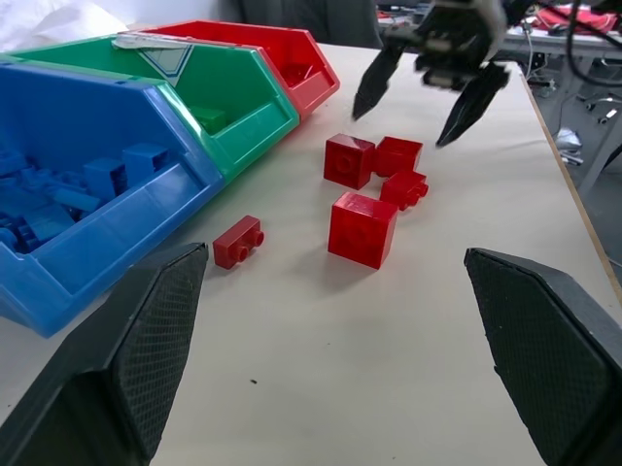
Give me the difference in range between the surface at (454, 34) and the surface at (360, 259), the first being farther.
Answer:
The surface at (454, 34) is farther by 6.5 centimeters.
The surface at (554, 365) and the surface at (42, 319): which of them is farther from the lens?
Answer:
The surface at (42, 319) lies farther out.
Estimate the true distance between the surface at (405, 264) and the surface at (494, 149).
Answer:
20.9 centimeters
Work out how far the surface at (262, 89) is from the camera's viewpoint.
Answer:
Its depth is about 32.2 centimeters.
